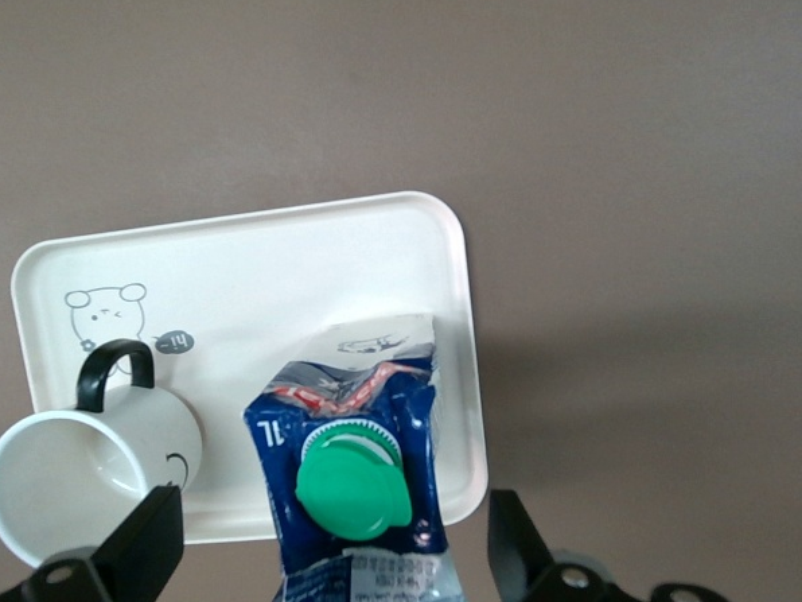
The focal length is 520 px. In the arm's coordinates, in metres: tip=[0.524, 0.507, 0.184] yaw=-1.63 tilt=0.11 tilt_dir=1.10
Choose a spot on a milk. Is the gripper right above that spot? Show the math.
Milk: pixel (351, 488)
Going straight down, the gripper lands at: (340, 502)
Error right in the image ~ 0.006 m
Error up in the image ~ 0.012 m
Image right, in the arm's axes = (cos(yaw), sin(yaw)) = (cos(-1.63), sin(-1.63)) = (-0.059, -0.998)
Image up, in the arm's axes = (-sin(yaw), cos(yaw)) = (0.998, -0.059)
Move = error right * image right + error up * image up = 0.006 * (-0.059, -0.998) + 0.012 * (0.998, -0.059) = (0.012, -0.007) m
New position = tip + move = (0.524, 0.507) + (0.012, -0.007) = (0.536, 0.500) m
Length of the move = sqrt(0.012**2 + (-0.007)**2) = 0.014 m
Lined up (within 0.02 m)? 0.014 < 0.02, so yes
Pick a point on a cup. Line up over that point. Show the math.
Cup: pixel (77, 474)
Going straight down, the gripper lands at: (340, 502)
Error right in the image ~ -0.203 m
Error up in the image ~ -0.059 m (as if seen from straight overhead; perspective puts the point's pixel above the landing spot)
Image right, in the arm's axes = (cos(yaw), sin(yaw)) = (cos(-1.63), sin(-1.63)) = (-0.059, -0.998)
Image up, in the arm's axes = (-sin(yaw), cos(yaw)) = (0.998, -0.059)
Move = error right * image right + error up * image up = -0.203 * (-0.059, -0.998) + (-0.059) * (0.998, -0.059) = (-0.047, 0.206) m
New position = tip + move = (0.524, 0.507) + (-0.047, 0.206) = (0.477, 0.713) m
Length of the move = sqrt((-0.047)**2 + 0.206**2) = 0.211 m
Lined up before moving (within 0.02 m)? 0.211 >= 0.02, so no
